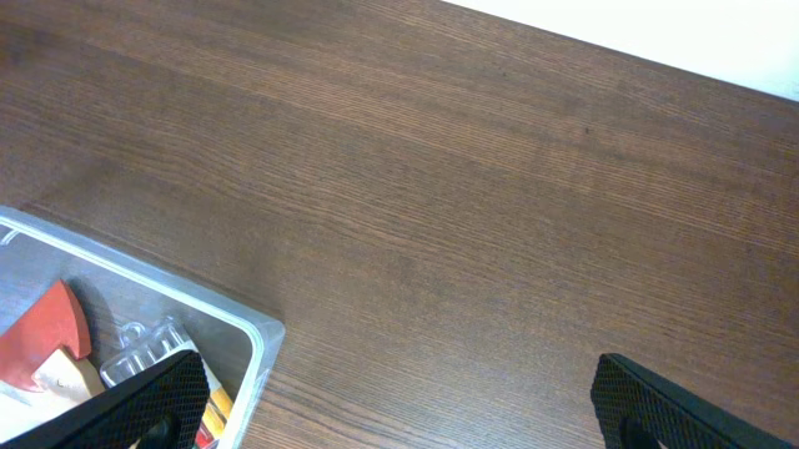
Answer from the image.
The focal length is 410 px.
- Lateral offset, tool tip to the container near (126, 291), in inches?
= left by 9.9
- Give me the depth of the container. I need it in inches.
= 14.7
